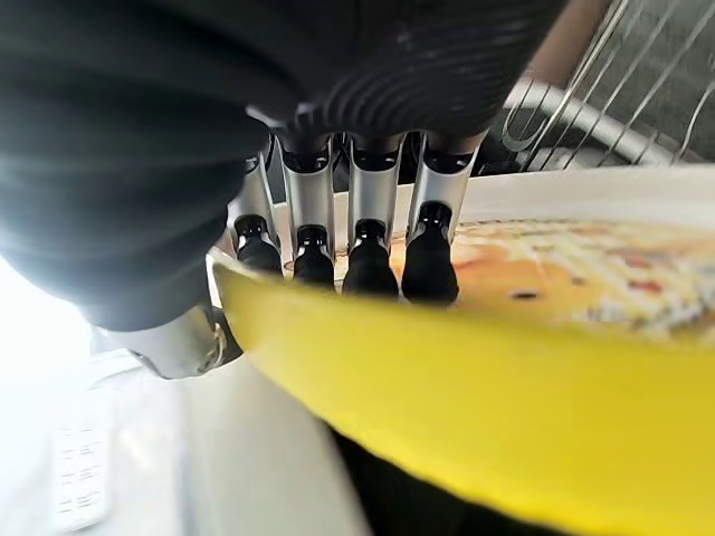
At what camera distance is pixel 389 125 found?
82 millimetres

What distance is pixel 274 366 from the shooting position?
0.086m

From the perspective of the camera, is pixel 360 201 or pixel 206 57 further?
pixel 360 201

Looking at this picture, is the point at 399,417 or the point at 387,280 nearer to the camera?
the point at 399,417

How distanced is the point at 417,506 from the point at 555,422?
0.319ft

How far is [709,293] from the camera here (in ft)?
0.426

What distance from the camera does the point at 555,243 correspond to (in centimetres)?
18.6

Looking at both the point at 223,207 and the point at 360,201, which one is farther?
the point at 360,201

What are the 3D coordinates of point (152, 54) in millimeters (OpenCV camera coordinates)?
(-23, -28, 42)

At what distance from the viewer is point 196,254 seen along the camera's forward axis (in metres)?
0.069

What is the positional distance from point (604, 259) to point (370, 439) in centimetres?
14.1

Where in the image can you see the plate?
(535,347)

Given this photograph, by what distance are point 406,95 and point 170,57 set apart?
0.046 metres

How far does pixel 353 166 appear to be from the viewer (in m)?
0.133

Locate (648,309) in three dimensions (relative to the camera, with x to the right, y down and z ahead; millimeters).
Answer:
(110, 8, 126)

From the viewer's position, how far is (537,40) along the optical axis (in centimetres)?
6.6

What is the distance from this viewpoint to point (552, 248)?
179 mm

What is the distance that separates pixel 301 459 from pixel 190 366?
0.054 m
